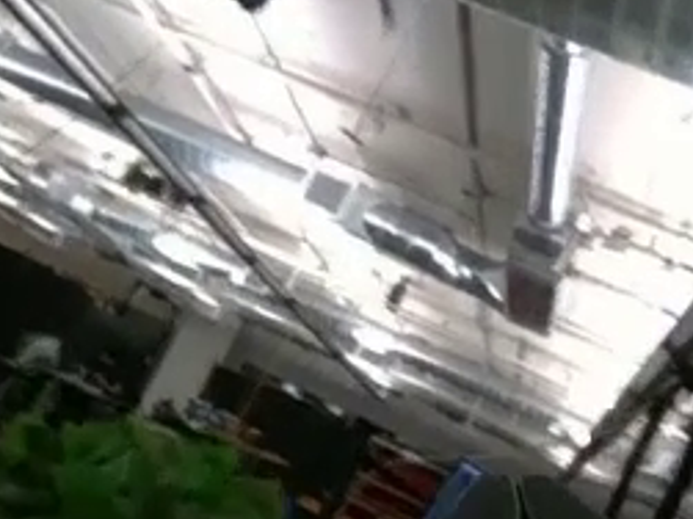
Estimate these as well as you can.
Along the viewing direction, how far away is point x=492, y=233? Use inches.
205.6 inches
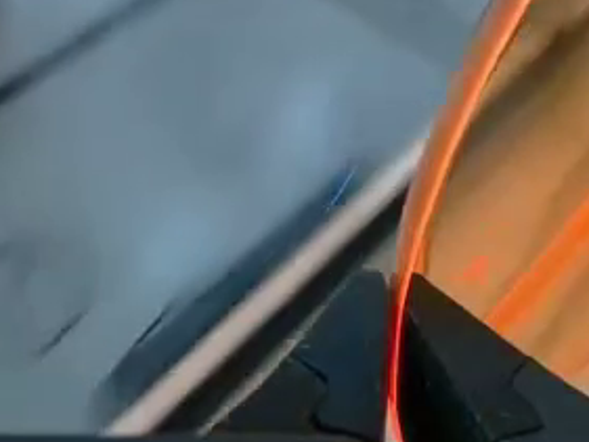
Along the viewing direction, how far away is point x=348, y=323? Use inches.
3.3 inches
